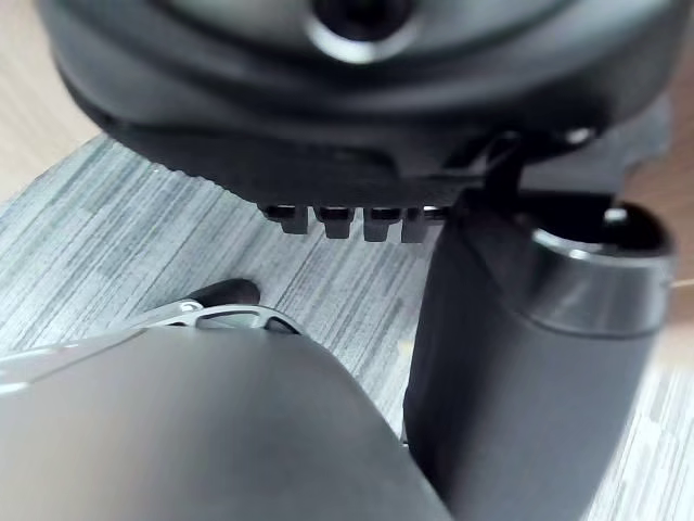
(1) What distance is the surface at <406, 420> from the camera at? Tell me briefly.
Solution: 0.063m, roughly.
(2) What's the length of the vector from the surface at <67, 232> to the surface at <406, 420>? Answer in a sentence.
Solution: It comes to 0.645m.
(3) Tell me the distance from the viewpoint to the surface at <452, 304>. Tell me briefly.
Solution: Estimated at 0.049m.
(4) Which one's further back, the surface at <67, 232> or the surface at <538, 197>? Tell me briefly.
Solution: Farther: the surface at <67, 232>
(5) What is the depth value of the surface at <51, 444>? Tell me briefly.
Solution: Somewhere near 0.078m.
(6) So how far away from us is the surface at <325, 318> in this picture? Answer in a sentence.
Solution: The surface at <325, 318> sits about 0.585m away.
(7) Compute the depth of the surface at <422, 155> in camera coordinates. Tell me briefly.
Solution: Roughly 0.045m from the viewpoint.
